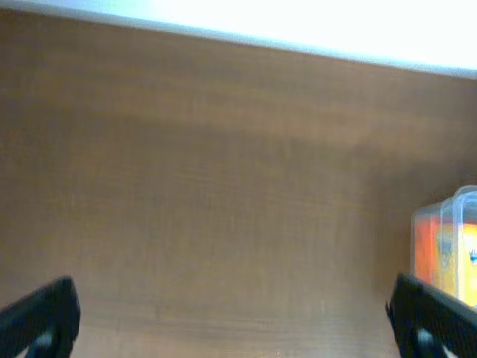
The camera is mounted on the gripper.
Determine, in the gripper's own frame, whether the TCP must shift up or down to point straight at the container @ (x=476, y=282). down
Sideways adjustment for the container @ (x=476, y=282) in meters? right 0.252 metres
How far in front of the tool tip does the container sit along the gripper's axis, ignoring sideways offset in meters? approximately 0.184 metres
